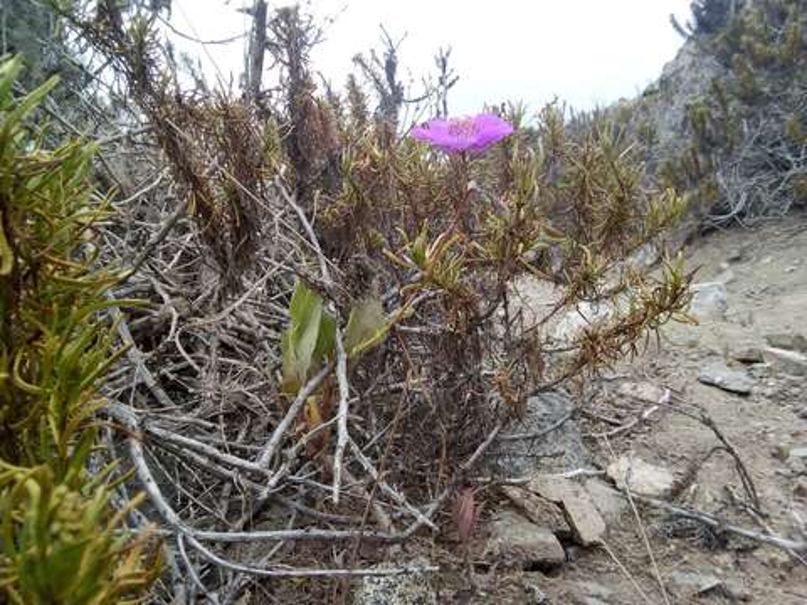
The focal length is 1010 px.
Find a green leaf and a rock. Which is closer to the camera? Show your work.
Green leaf: pixel (305, 338), depth ≈ 46.2 cm
Rock: pixel (543, 446), depth ≈ 56.7 cm
Depths: 46.2 < 56.7
Answer: green leaf
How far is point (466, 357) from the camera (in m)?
0.48
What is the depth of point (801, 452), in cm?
60.6
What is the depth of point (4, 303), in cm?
29.6
